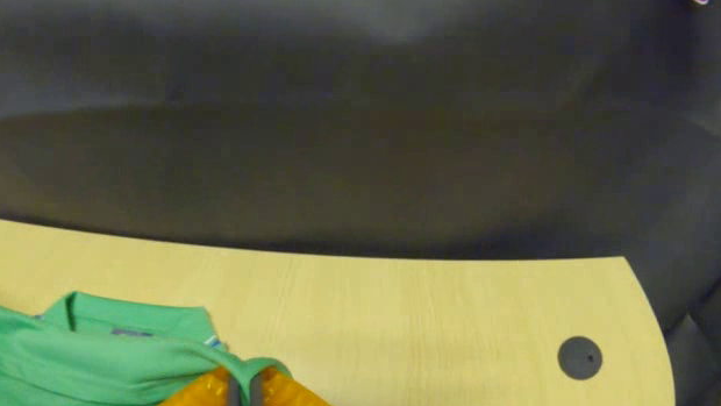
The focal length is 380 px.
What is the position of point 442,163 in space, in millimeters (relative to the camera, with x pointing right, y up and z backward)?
(73, 38, -318)

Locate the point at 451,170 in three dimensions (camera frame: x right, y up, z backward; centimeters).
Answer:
(8.2, 3.2, -32.4)

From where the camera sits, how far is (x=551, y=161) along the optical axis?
31.5 cm

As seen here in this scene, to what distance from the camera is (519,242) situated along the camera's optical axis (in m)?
0.391

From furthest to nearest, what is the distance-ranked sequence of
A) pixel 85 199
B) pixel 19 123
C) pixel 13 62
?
1. pixel 85 199
2. pixel 19 123
3. pixel 13 62

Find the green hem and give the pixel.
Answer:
(147, 363)

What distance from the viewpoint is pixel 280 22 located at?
235mm

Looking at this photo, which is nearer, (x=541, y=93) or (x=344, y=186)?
(x=541, y=93)

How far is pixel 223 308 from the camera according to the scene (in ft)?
1.003

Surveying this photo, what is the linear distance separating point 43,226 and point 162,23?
14.09 inches

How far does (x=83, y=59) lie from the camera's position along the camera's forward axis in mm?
236

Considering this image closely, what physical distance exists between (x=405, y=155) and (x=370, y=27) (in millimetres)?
122

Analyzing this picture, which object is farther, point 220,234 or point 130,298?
point 220,234

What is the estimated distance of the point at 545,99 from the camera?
0.900ft

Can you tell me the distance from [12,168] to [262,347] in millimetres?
386

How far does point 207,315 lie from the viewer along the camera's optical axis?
0.952 feet

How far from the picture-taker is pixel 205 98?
27.1 centimetres

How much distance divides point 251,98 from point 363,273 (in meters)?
0.213
